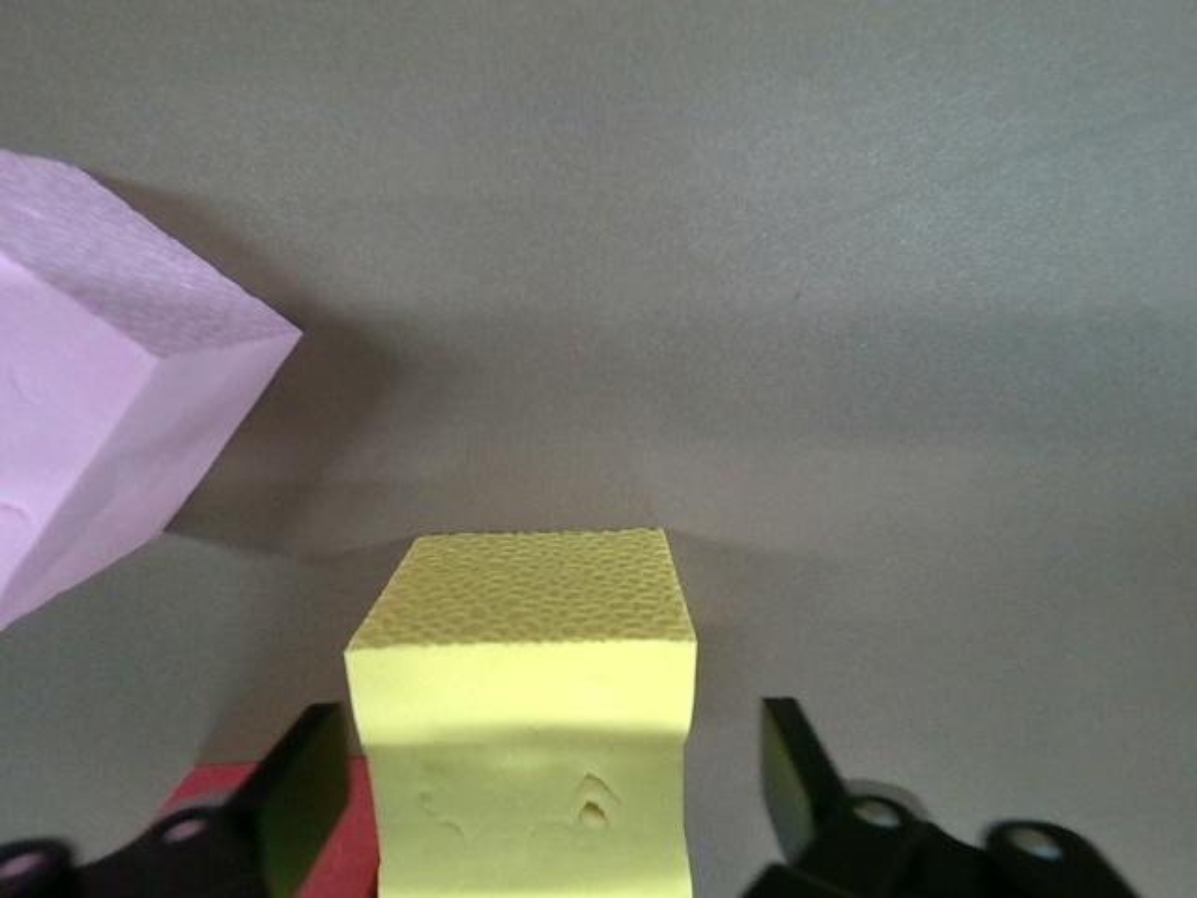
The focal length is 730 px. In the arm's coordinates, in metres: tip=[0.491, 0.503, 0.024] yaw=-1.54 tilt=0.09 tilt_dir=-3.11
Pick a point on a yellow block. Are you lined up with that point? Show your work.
Yellow block: pixel (524, 730)
Going straight down, the gripper lands at: (555, 715)
Gap right in the picture ≈ -0.003 m
Gap up in the picture ≈ 0.019 m (measured in the arm's xy plane; from this camera angle, the point appears below the landing spot)
Picture right, in the arm's axes = (cos(yaw), sin(yaw)) = (cos(-1.54), sin(-1.54)) = (0.031, -1.000)
Picture up, in the arm's axes = (-sin(yaw), cos(yaw)) = (1.000, 0.031)
Move = gap right × picture right + gap up × picture up = -0.003 × (0.031, -1.000) + 0.019 × (1.000, 0.031) = (0.019, 0.004) m
New position = tip + move = (0.491, 0.503) + (0.019, 0.004) = (0.510, 0.507) m
Distance to move = √(0.019² + 0.004²) = 0.019 m
Lined up (within 0.02 m)? 0.019 < 0.02, so yes
